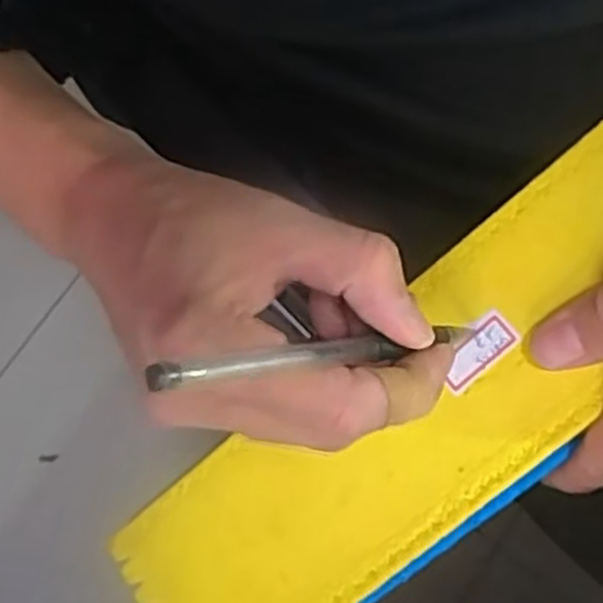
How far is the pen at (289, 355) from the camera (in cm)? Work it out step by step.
Edges: (145, 378), (467, 338)
True span parallel to the image plane ≈ 10.5 cm
Apparent span = √((467 - 145)² + (378 - 338)²) = 324 px
Focal length ≈ 810 px
Distance = focal length · true span / apparent span = 810 · 10.5 / 324 = 26.2 cm
